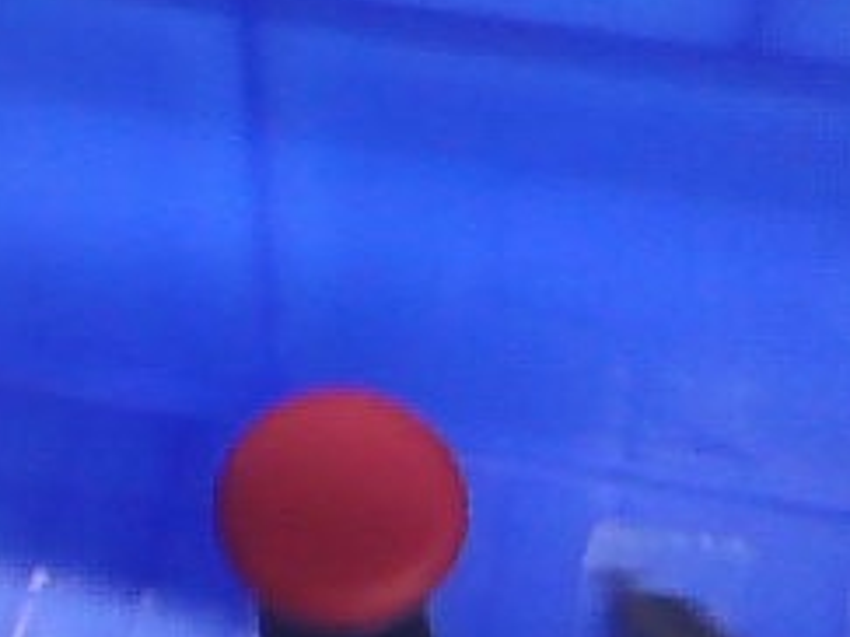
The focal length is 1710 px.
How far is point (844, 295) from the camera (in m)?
0.258
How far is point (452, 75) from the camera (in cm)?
23.8
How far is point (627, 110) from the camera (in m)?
0.236
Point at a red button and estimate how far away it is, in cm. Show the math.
Position in the image: (341, 502)
Edges: (255, 423), (428, 596)
Span in pixels = √((428 - 255)² + (596 - 423)²) = 245 px
Real span ≈ 3.5 cm
Distance = focal length × real span / span in pixels = 1710 × 3.5 / 245 = 24.4 cm
